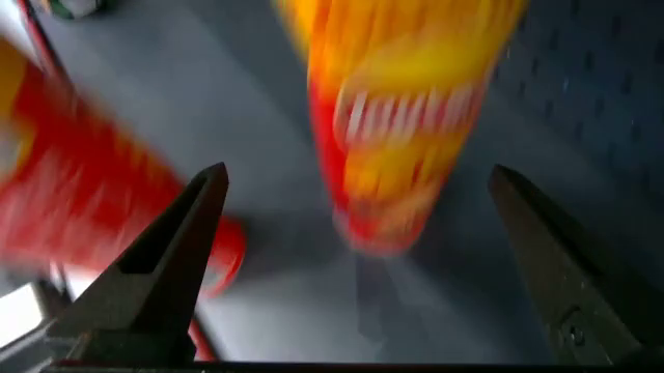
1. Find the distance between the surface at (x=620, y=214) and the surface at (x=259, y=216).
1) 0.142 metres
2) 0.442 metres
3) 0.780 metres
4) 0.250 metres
4
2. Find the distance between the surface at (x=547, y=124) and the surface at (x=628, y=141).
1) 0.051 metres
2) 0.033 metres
1
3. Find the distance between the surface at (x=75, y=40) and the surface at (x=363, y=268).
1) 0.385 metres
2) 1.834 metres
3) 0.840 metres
1
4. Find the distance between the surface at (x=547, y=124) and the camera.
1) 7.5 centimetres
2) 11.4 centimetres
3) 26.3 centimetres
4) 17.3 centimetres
3
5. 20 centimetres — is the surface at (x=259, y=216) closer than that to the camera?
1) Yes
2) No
2
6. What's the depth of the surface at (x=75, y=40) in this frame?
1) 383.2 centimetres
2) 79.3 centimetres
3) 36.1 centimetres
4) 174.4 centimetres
3
